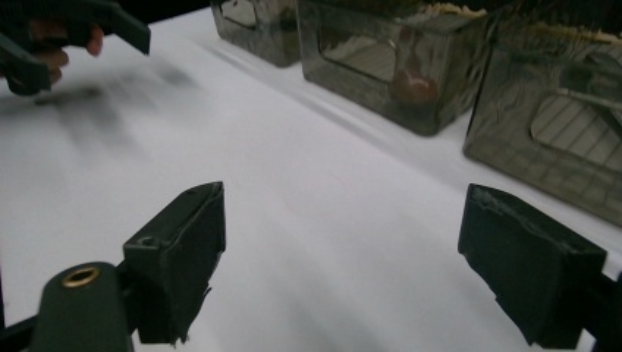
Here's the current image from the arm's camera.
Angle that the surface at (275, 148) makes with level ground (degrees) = 0°
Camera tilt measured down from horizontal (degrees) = 43°
